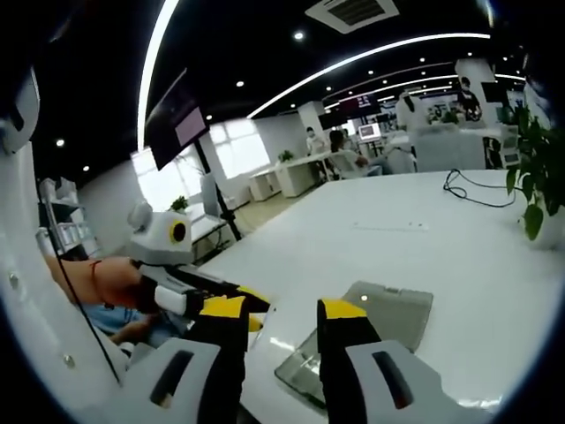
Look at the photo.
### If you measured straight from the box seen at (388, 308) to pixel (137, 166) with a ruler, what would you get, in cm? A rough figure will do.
Approximately 543 cm.

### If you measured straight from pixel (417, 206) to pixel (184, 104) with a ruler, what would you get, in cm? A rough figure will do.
Approximately 105 cm.

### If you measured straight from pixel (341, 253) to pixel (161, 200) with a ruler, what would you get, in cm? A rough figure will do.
Approximately 488 cm.

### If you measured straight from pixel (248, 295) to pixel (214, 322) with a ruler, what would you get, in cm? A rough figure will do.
Approximately 12 cm.

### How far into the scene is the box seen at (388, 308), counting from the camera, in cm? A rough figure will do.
It's 25 cm away.

